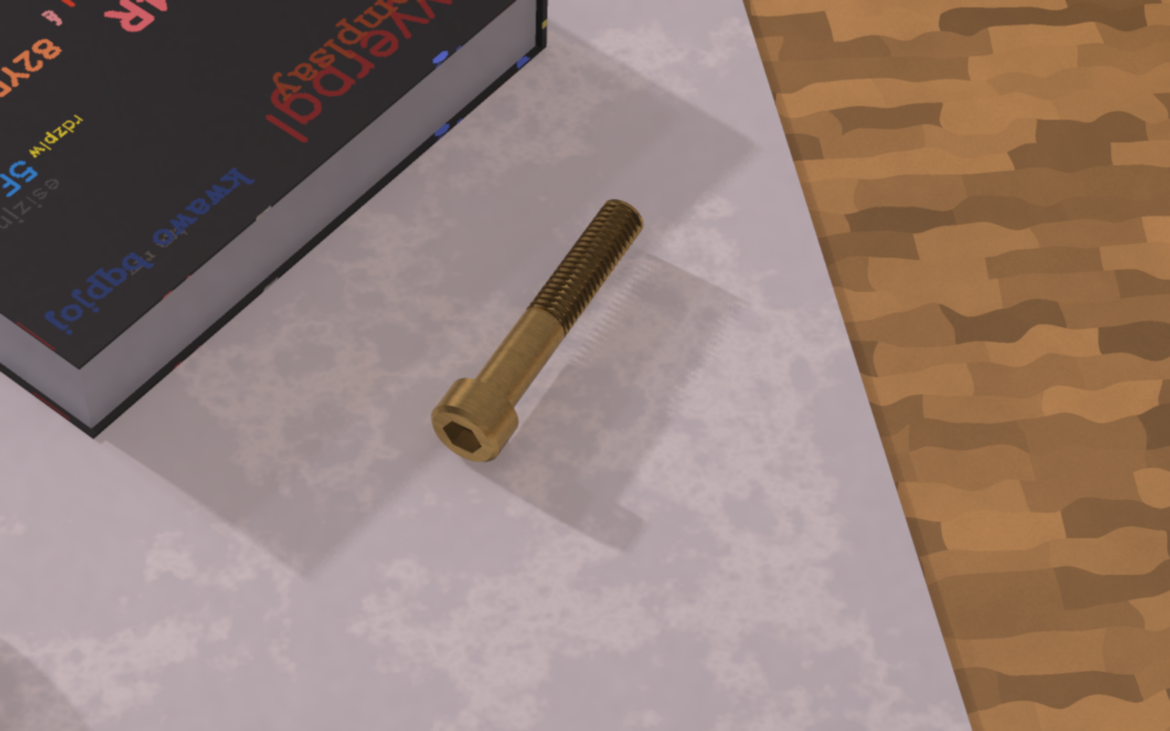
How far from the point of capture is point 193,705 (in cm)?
57.7

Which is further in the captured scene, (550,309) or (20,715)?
(550,309)

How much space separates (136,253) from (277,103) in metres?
0.058

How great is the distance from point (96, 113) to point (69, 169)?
0.063ft

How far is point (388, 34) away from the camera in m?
0.666

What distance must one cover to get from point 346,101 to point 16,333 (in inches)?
3.99

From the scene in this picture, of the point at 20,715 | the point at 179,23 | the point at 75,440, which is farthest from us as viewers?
the point at 179,23

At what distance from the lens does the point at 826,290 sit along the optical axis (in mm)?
655

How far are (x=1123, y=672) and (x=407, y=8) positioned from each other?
246 millimetres

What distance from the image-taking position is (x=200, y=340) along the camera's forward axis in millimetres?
638

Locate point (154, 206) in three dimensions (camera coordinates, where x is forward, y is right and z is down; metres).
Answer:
(0.628, -0.103, -0.038)

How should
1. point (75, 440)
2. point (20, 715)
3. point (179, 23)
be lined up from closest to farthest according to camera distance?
point (20, 715), point (75, 440), point (179, 23)

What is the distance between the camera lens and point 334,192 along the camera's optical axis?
656 millimetres

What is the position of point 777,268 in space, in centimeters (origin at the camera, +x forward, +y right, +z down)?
(65.9, 4.8, -2.5)

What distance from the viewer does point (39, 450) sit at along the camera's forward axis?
2.027 ft

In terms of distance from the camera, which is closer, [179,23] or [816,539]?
[816,539]

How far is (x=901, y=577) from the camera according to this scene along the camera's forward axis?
60.3 centimetres

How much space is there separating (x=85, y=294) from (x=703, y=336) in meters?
0.150

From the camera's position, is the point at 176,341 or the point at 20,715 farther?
the point at 176,341

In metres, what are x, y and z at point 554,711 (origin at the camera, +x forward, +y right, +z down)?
(0.579, -0.007, 0.077)

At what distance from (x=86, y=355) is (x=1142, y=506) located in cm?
25.0

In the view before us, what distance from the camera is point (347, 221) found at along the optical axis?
664 millimetres

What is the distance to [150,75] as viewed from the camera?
0.655 m
